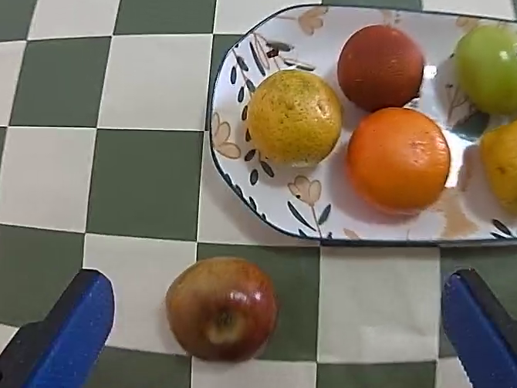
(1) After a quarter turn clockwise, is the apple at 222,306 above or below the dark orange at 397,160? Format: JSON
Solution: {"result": "above"}
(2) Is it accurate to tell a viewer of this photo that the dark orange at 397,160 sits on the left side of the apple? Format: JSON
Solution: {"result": "no"}
